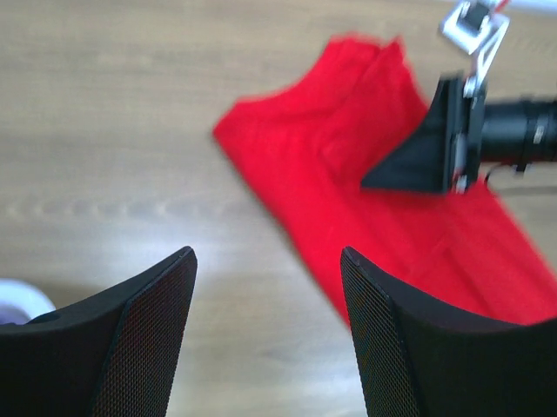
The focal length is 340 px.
**How far is the spot at pixel <215, 389> from where the picture was taken? No need to be exact. Reply in plain English.**
In camera coordinates, the spot at pixel <215, 389> has a depth of 322mm.

**What distance separates the spot at pixel <365, 42> from the camera? No need to be exact. Reply in plain English.**
The distance from the camera to the spot at pixel <365, 42> is 415mm.

**Not the pixel distance, the real one: how far is the spot at pixel <365, 42> from the spot at pixel <74, 206>? No need to be exact. Reply in plain English.**
Going straight from the spot at pixel <365, 42> to the spot at pixel <74, 206> covers 376mm.

**Estimate how far from the lens the spot at pixel <542, 159> is. No need to be exact. Reply in plain English.**
The picture puts the spot at pixel <542, 159> at a depth of 282mm.

